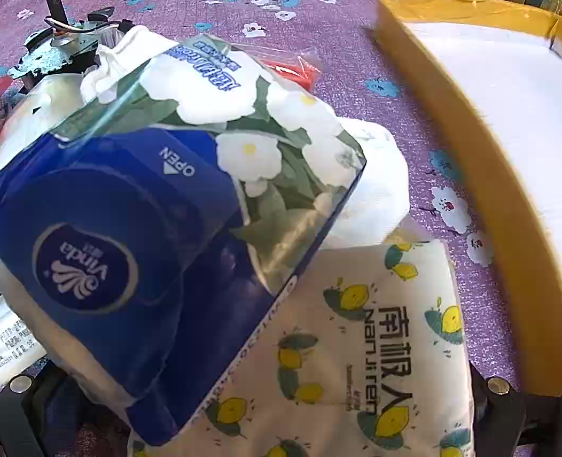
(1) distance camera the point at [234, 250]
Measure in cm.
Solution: 6.2
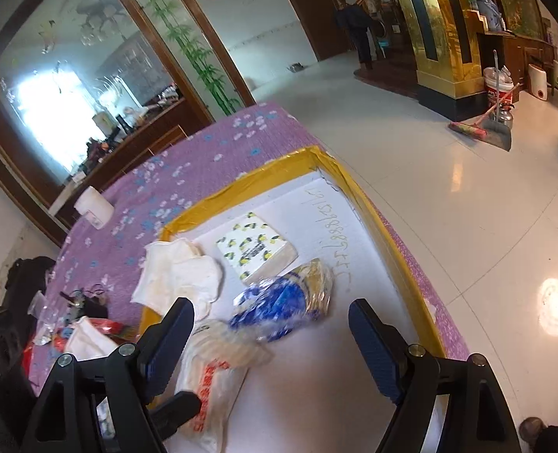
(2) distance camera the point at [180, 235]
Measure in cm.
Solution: 30.4
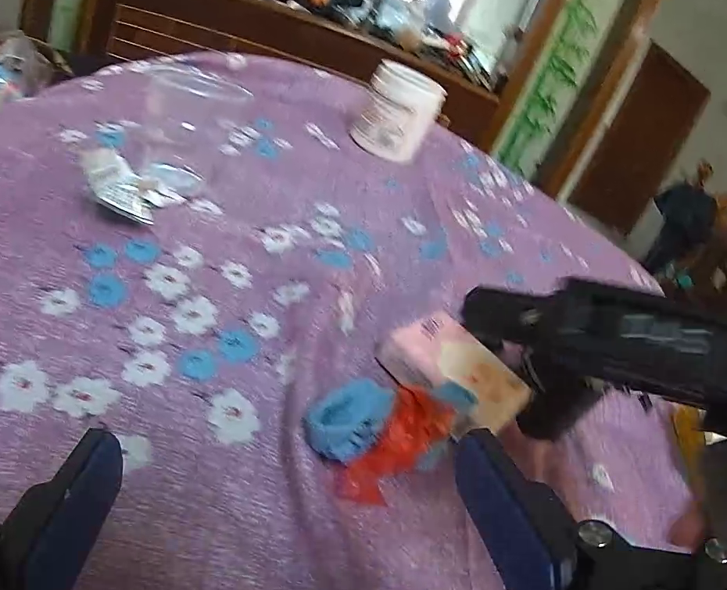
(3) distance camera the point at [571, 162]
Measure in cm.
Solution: 129.9
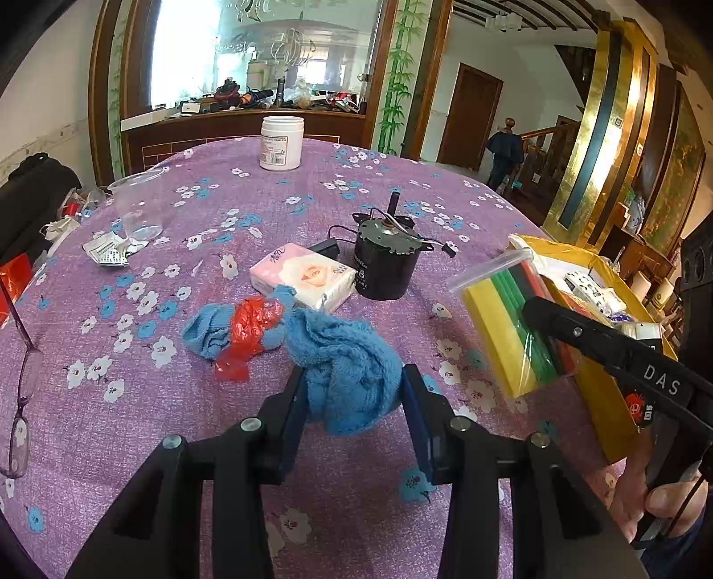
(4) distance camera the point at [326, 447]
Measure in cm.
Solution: 14.0
